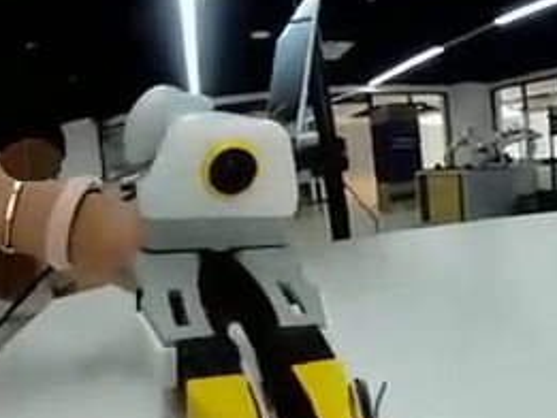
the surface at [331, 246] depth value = 60.7 cm.
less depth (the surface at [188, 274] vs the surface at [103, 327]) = The surface at [188, 274].
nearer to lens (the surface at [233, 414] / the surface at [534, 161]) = The surface at [233, 414].
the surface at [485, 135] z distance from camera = 548.1 cm.
